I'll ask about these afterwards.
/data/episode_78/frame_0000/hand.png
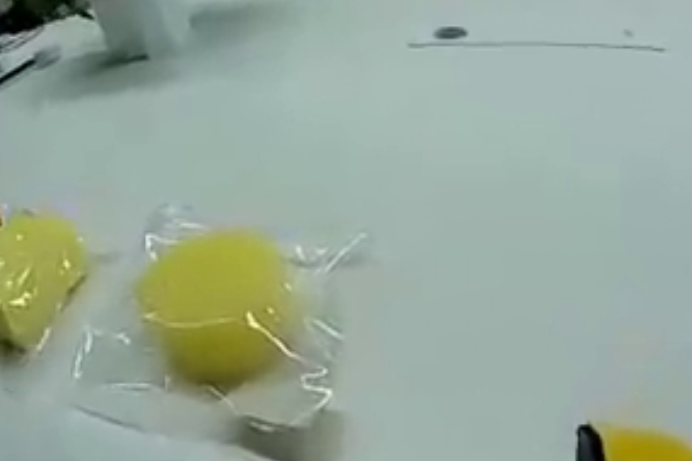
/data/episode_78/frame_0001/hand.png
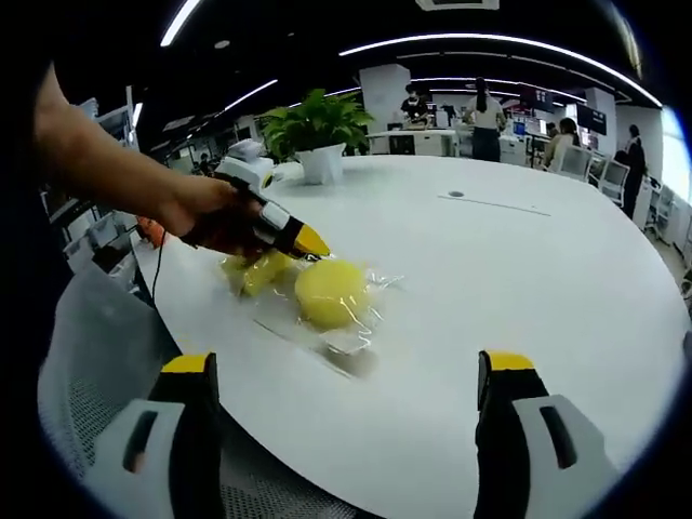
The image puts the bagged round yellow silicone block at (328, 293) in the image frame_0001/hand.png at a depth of 22.7 centimeters.
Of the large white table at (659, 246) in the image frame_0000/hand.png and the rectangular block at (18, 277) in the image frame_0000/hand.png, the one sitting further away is the rectangular block.
